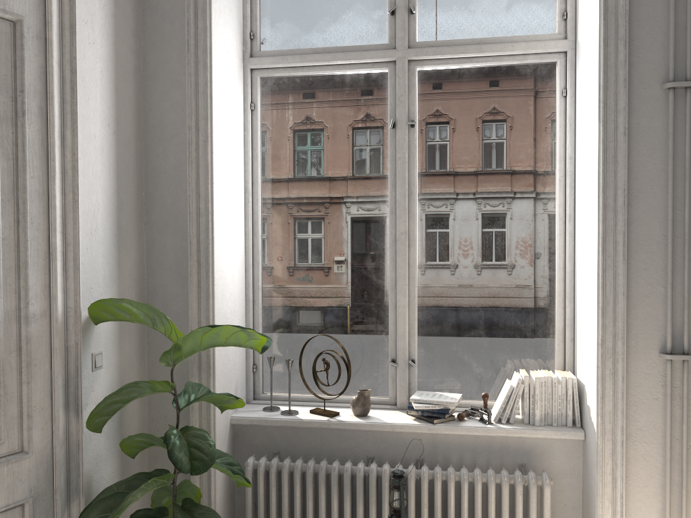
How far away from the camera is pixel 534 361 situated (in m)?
3.20

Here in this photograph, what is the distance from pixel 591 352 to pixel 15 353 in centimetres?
241

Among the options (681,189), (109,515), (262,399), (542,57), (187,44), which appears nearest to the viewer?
(109,515)

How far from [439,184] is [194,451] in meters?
1.85

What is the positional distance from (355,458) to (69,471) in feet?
4.54

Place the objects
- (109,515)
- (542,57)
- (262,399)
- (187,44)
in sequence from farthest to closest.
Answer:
(262,399)
(542,57)
(187,44)
(109,515)

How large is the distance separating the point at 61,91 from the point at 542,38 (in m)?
2.33

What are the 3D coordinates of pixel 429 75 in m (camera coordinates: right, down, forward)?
(0.46, -1.03, 3.25)

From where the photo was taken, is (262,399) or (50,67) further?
(262,399)

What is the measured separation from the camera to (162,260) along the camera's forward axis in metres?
2.98

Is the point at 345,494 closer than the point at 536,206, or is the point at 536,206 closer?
the point at 345,494

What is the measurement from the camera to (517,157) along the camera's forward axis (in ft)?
10.4

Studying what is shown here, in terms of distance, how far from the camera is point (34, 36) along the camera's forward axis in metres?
2.23

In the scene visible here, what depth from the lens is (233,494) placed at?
321 cm

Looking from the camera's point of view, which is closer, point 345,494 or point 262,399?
point 345,494

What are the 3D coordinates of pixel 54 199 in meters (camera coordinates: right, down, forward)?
(-1.11, -0.24, 2.28)

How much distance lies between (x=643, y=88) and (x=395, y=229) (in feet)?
4.45

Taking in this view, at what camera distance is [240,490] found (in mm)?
3229

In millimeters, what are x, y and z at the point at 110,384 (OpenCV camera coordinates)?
(-1055, 541, 2684)

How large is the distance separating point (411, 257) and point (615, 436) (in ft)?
4.29

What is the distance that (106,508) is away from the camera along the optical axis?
2314 millimetres

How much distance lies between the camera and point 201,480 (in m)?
2.96

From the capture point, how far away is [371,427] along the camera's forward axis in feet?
9.95
